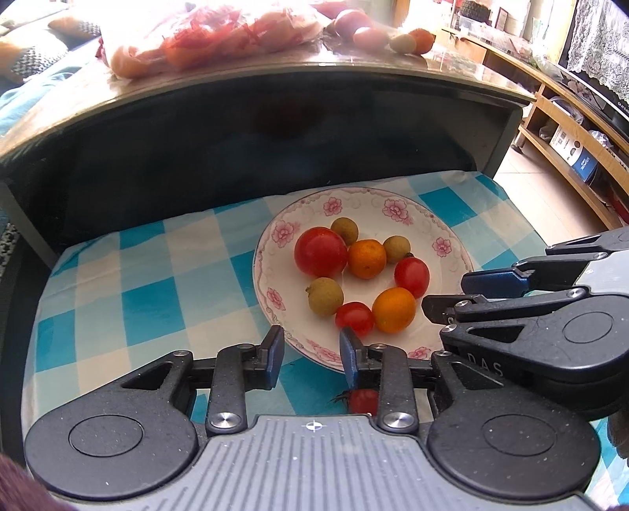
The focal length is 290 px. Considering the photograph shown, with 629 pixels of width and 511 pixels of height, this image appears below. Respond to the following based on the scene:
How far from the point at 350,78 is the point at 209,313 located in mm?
225

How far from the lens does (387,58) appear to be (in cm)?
22.2

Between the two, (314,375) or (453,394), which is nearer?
(453,394)

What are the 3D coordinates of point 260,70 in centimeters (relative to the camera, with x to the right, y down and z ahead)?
(-3.9, -14.3, 17.9)

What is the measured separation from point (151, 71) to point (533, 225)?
3.195ft

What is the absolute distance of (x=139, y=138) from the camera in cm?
19.8

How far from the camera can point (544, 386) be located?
0.063m

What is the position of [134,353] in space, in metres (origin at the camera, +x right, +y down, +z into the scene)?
(-0.143, 0.070, 0.194)

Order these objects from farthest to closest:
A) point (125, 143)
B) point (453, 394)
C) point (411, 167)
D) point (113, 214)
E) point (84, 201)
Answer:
point (411, 167) > point (113, 214) > point (84, 201) > point (125, 143) > point (453, 394)

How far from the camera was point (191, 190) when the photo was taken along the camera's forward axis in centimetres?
26.3

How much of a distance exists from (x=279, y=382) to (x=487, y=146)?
38.3cm

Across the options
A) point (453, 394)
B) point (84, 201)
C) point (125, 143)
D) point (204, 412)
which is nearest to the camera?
point (453, 394)

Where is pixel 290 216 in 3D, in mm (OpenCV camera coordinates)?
(-20, -43, 255)

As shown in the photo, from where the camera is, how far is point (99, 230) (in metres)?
0.255

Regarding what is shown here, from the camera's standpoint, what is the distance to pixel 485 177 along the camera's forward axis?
34.7cm

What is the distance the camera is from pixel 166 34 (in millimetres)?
147

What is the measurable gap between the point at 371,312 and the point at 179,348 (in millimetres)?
149

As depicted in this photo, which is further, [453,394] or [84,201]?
[84,201]

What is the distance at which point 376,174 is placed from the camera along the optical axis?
1.054 ft

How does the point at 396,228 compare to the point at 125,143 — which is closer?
the point at 125,143

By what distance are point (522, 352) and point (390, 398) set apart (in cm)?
4.4

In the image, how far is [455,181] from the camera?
13.35 inches

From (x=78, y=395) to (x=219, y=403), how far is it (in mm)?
202
